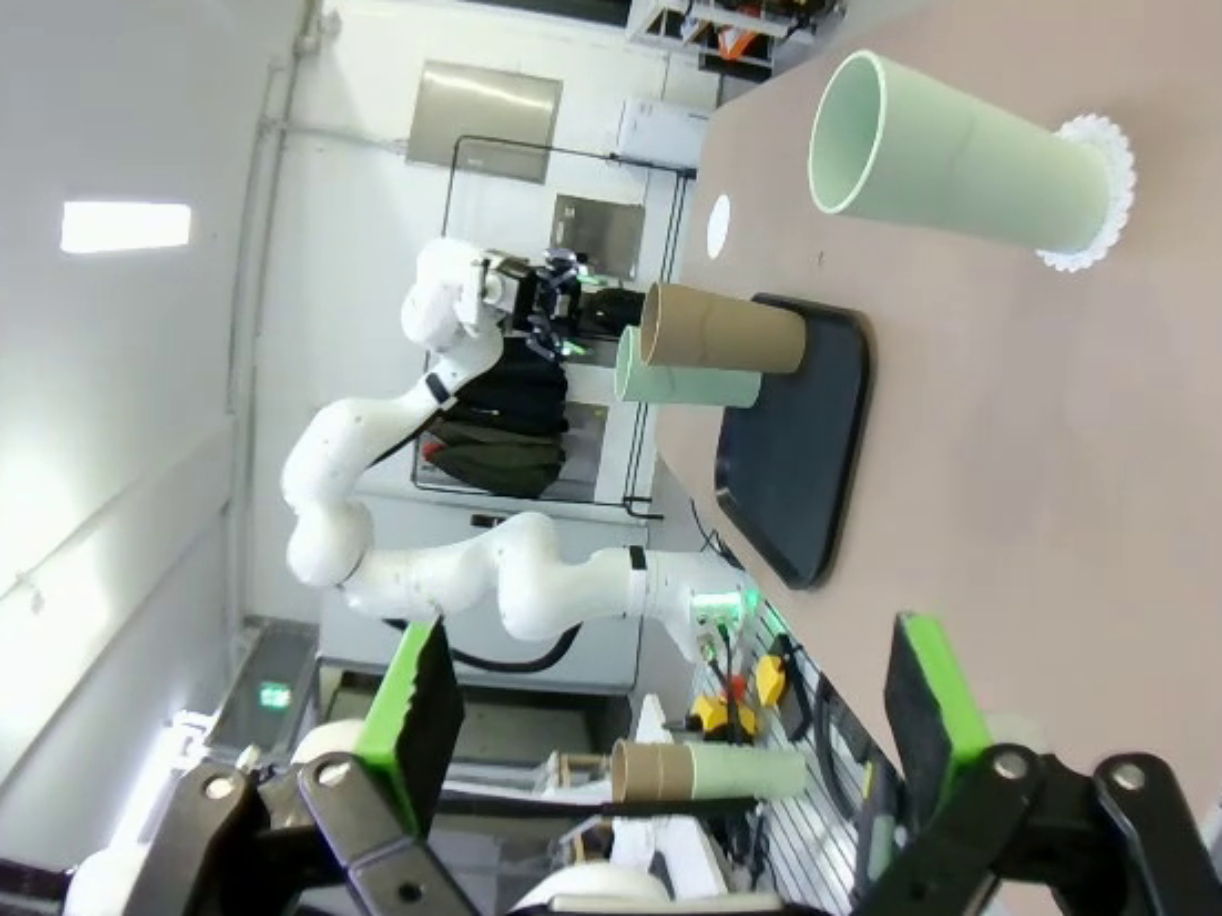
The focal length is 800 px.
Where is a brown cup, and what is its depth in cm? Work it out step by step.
Location: (695, 329)
Edge pixels: (721, 369), (725, 298)
Size in the image = √((725 - 721)² + (369 - 298)²) = 71 px
True size ≈ 7.0 cm
Depth = focal length · true size / size in the image = 800 · 7.0 / 71 = 78.9 cm
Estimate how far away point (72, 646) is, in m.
2.26
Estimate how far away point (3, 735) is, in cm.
171.9
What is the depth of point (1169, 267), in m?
0.35
